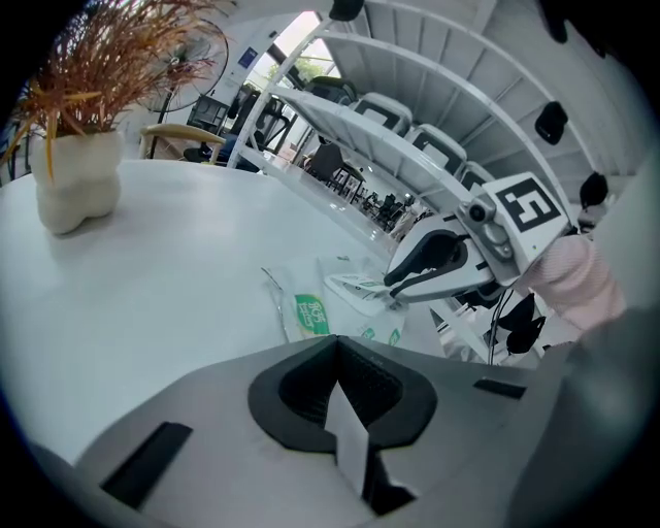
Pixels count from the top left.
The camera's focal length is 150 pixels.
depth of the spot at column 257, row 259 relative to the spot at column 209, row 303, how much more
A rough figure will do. roughly 7cm
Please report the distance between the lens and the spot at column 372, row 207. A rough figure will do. roughly 444cm
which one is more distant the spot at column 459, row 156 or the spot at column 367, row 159 the spot at column 367, row 159
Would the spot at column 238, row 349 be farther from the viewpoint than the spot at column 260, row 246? no
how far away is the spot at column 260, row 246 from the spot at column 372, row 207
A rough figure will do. roughly 472cm
